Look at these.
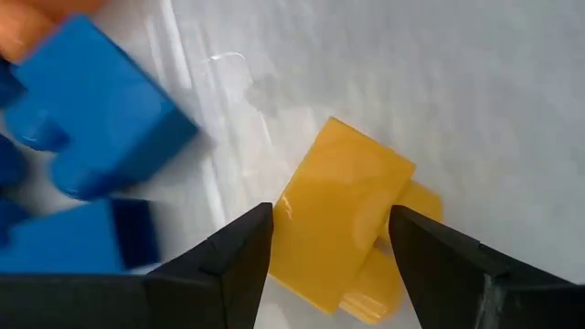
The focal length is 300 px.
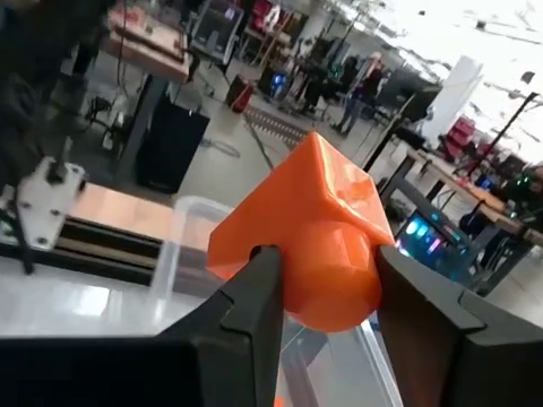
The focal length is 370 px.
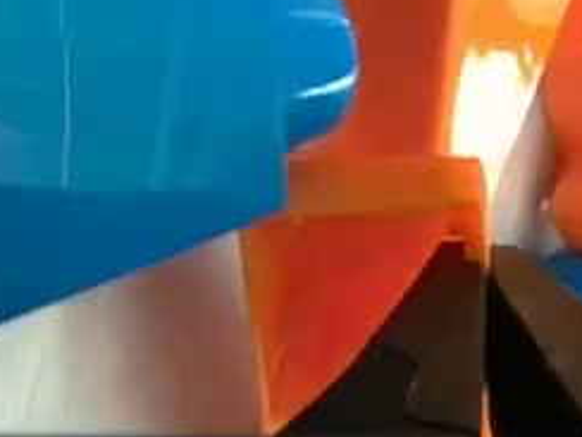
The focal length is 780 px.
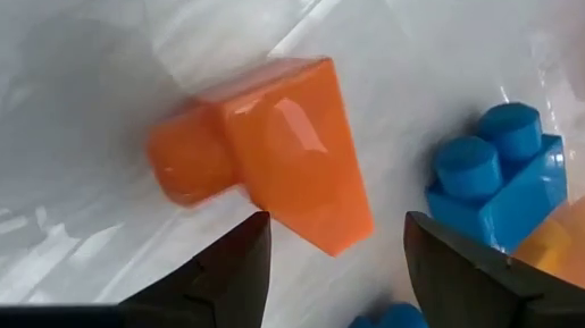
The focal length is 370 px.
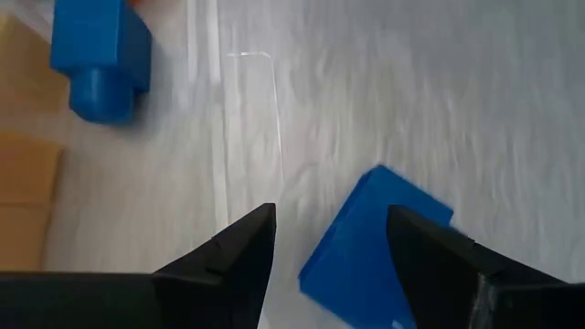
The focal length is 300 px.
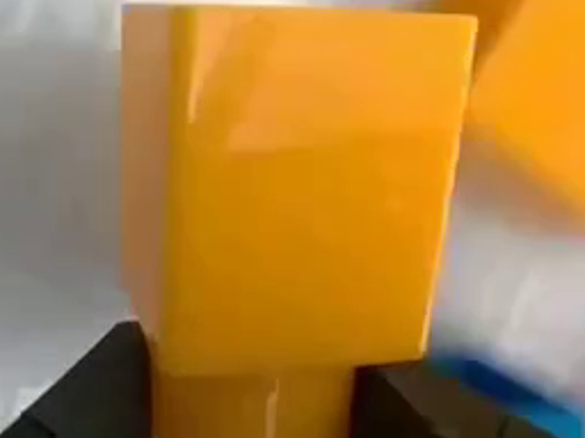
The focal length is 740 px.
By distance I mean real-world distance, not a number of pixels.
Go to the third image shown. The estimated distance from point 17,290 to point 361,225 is 48 mm.
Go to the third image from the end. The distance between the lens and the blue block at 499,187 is 164 mm.
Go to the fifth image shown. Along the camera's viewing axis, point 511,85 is 168 mm out.
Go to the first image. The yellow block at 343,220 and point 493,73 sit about 102 mm from each other.
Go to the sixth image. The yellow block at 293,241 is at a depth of 79 mm.
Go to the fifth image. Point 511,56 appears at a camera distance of 171 mm.
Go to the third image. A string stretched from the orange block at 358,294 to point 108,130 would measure 48 mm.
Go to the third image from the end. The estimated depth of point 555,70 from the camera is 217 mm.
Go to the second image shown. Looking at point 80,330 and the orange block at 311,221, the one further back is point 80,330.
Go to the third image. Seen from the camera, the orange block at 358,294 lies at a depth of 111 mm.
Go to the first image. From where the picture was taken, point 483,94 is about 134 mm away.
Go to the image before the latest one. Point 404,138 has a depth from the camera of 160 mm.
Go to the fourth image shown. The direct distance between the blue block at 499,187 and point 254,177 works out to 121 mm.
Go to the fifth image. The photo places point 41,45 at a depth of 138 mm.
